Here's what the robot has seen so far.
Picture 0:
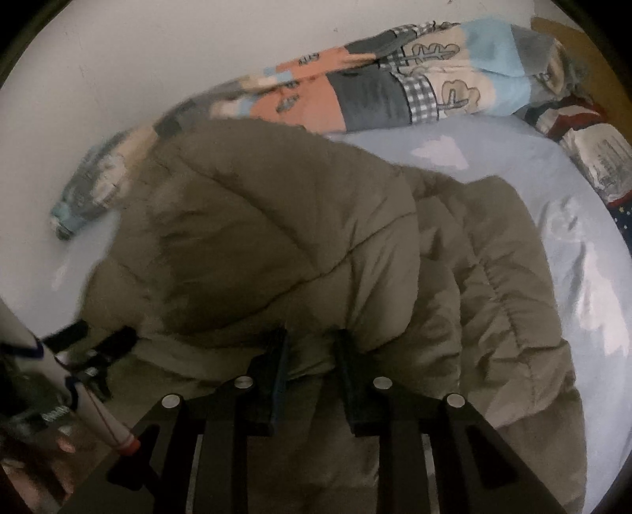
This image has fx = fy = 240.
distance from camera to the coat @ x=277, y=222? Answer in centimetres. 12.5 cm
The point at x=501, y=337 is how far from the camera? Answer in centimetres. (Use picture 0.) 10.4 cm
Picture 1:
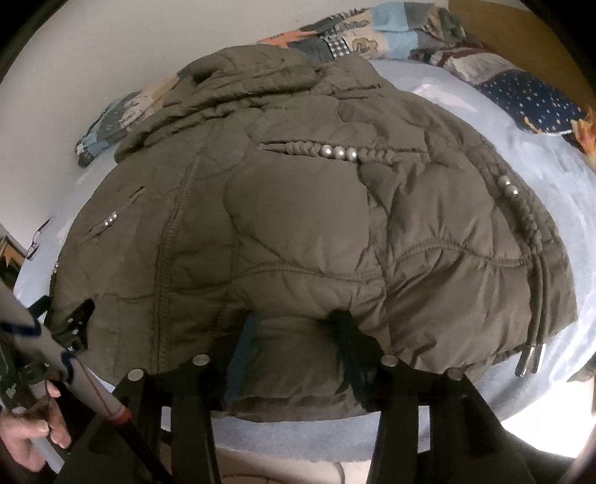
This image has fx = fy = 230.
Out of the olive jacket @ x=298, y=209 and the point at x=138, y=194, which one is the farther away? the point at x=138, y=194
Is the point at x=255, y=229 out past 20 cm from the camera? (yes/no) no
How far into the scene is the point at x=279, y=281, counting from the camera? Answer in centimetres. 11.2 cm
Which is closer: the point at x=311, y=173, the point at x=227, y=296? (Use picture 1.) the point at x=227, y=296
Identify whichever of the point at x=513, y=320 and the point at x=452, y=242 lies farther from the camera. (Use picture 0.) the point at x=452, y=242
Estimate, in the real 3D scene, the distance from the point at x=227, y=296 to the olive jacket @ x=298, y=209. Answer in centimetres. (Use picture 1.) 6.2 cm
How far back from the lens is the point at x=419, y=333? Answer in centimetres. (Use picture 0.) 10.9 cm
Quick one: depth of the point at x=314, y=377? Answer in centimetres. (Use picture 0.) 10.9 cm
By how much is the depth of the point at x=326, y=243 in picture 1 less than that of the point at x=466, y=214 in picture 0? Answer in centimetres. 3.9 cm
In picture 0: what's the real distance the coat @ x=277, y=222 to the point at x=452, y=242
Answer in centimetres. 11.6 cm
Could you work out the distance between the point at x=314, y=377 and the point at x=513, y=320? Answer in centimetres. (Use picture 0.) 12.2 cm
